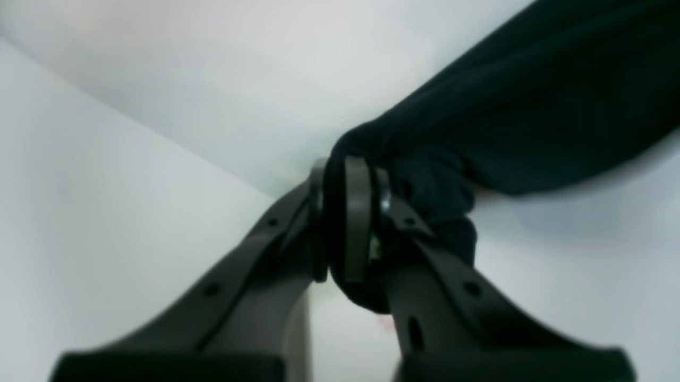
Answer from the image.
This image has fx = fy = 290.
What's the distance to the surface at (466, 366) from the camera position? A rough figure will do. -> about 4 cm
